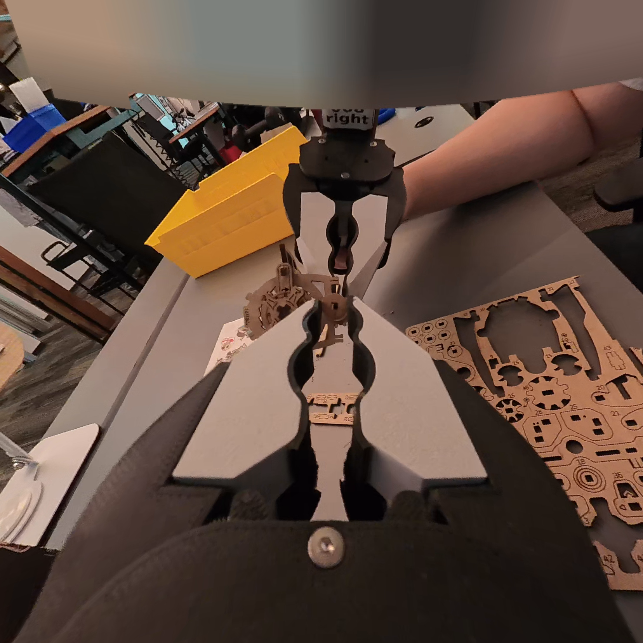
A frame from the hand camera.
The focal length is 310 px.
Order the point at (x=287, y=423) and the point at (x=2, y=344) by distance to the camera: which is closest?
I'd say the point at (x=287, y=423).

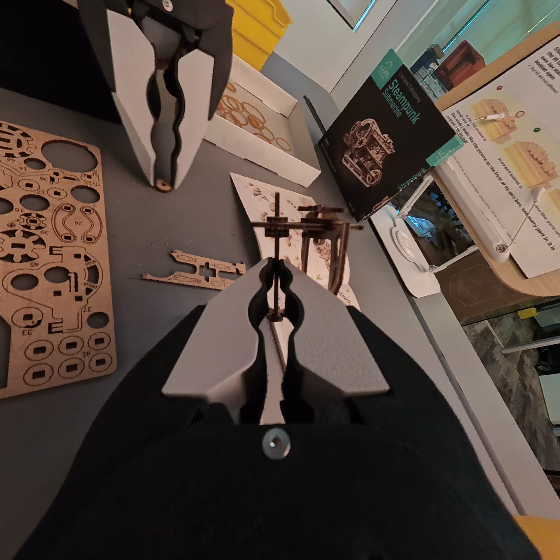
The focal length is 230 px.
Order the point at (x=119, y=250) and the point at (x=480, y=40) by distance to the camera: which is closest?
I'd say the point at (x=119, y=250).

